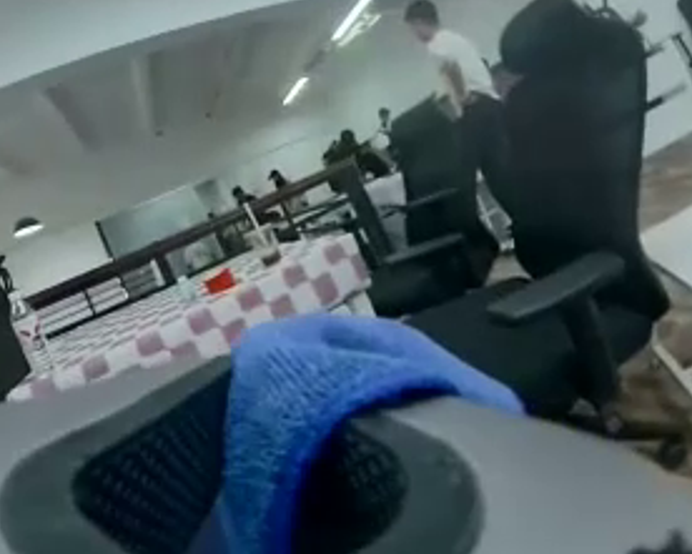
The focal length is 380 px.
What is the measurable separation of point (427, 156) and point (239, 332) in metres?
1.203

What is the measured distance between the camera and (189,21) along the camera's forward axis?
1.782 m

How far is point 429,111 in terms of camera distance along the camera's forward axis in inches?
62.54

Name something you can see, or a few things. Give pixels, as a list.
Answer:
- cloth (289, 457)

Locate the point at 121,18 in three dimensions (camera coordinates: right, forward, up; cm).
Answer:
(-129.6, 160.9, 149.0)

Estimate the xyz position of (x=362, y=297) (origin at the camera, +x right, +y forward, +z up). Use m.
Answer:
(0.049, 1.177, -0.061)

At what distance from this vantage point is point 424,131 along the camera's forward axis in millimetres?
1665

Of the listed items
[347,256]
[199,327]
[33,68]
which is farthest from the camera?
[33,68]

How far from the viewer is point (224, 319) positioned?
37.46 inches

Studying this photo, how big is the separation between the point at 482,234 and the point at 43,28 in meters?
2.564

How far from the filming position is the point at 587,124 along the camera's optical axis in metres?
0.767

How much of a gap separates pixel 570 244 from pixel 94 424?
1.024m

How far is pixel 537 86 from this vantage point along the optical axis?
2.973 ft

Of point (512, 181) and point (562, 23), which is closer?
point (562, 23)

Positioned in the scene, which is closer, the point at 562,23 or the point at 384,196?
the point at 562,23

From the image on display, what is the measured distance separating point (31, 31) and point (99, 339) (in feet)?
6.355

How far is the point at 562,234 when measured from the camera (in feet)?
2.992

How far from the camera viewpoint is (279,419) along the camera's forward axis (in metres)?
0.094
